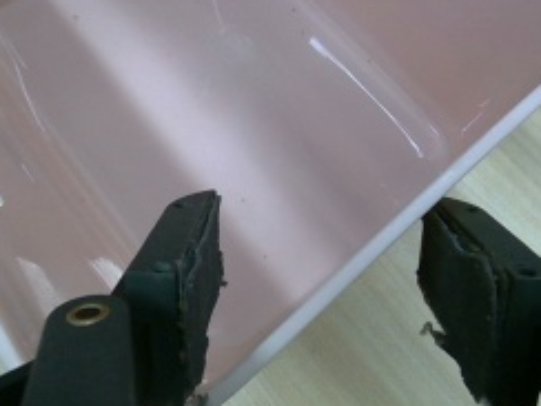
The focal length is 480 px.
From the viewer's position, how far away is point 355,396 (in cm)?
19.2

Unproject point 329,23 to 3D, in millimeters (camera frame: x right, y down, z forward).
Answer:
(29, -87, 233)

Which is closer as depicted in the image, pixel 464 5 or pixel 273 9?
pixel 464 5

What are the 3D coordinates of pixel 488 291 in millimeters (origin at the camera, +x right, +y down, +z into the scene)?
(33, 13, 71)

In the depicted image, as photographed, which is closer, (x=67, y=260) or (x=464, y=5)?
(x=464, y=5)

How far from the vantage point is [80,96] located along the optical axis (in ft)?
0.742

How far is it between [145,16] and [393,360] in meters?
0.197

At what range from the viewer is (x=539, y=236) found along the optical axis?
207 millimetres

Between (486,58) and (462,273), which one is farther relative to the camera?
(486,58)

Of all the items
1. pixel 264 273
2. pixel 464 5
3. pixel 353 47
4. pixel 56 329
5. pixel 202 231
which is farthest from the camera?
pixel 353 47

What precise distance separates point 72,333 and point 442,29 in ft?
0.563

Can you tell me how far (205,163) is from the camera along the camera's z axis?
0.712ft

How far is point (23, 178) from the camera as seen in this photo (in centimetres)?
21.5

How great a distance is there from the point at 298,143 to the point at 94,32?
0.377 ft

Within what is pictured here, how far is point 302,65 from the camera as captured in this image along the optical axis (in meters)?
0.228

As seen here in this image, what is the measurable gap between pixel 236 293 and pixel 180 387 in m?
0.130

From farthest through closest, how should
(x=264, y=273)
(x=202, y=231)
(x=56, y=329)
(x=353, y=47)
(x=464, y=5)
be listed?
(x=353, y=47)
(x=264, y=273)
(x=464, y=5)
(x=202, y=231)
(x=56, y=329)

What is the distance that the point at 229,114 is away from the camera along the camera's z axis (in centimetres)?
22.3

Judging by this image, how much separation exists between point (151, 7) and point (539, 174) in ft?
0.658

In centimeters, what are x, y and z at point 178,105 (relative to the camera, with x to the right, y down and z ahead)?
(-4.3, -4.5, 22.4)

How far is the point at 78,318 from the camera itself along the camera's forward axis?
0.068 metres

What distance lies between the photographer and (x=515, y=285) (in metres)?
0.067

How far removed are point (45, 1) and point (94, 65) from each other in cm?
4.6
